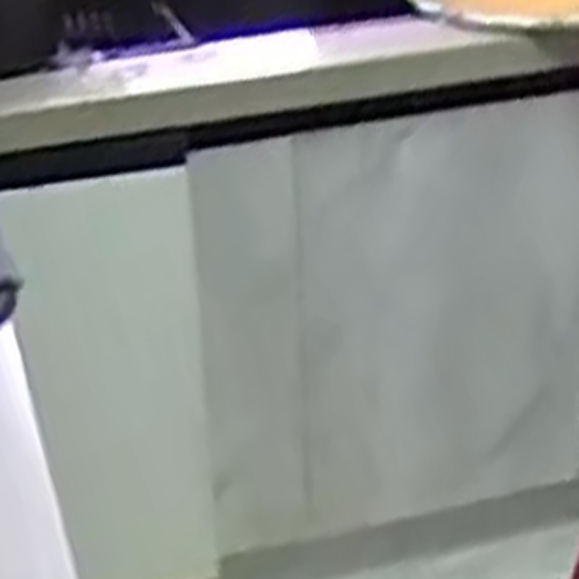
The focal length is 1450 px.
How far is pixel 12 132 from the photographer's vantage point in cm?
155.7

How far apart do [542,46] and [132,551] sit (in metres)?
0.783

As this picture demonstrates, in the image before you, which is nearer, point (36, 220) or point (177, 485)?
point (36, 220)

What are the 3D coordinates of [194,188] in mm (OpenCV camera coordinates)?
(-107, -113, 1625)

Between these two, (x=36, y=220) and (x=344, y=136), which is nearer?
(x=36, y=220)

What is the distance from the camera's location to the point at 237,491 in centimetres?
184.9

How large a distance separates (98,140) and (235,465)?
485mm

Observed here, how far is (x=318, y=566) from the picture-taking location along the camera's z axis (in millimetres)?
1994

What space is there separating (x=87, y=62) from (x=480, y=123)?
494 millimetres

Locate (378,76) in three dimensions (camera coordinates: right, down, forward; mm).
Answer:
(105, -252, 1705)

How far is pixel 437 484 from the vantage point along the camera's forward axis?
6.609 feet

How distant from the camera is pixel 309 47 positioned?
1766 millimetres

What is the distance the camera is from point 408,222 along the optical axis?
182.2cm

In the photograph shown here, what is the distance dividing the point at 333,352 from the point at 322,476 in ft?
0.597

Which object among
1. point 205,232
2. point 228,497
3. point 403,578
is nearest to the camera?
point 205,232

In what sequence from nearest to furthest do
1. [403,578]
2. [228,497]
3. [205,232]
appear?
[205,232]
[228,497]
[403,578]

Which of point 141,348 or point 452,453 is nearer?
point 141,348

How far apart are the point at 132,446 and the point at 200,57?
47.5 centimetres

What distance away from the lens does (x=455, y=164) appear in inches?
71.89

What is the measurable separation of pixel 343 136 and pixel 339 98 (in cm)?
4.8

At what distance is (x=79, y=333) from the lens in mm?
1579

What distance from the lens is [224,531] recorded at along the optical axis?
186.8cm

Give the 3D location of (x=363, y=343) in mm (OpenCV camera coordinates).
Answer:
(95, 69, 1864)
